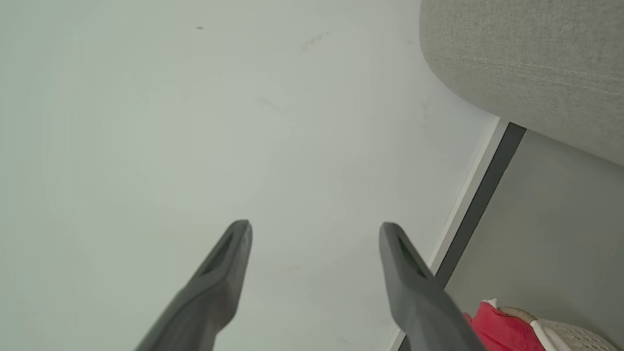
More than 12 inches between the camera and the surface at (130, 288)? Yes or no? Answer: yes
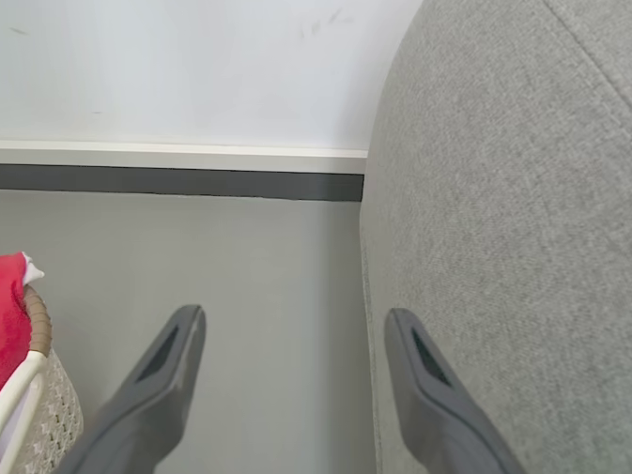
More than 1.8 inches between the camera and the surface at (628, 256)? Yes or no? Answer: yes
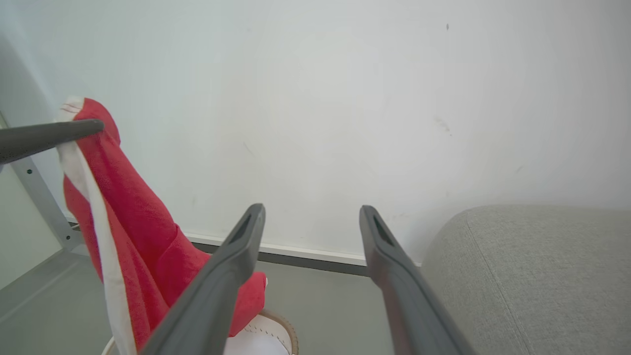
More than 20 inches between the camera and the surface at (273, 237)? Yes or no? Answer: yes
